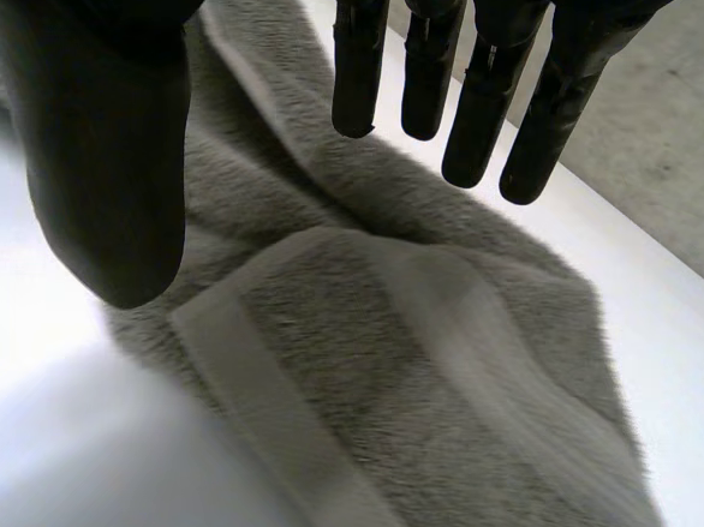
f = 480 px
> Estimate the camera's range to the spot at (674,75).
Roughly 59.2cm.
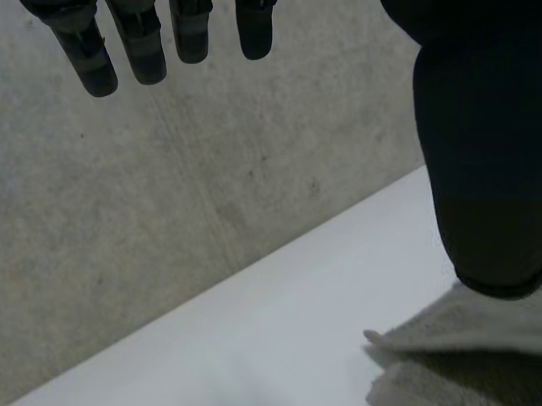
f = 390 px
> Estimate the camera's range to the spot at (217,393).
Roughly 39.6cm.
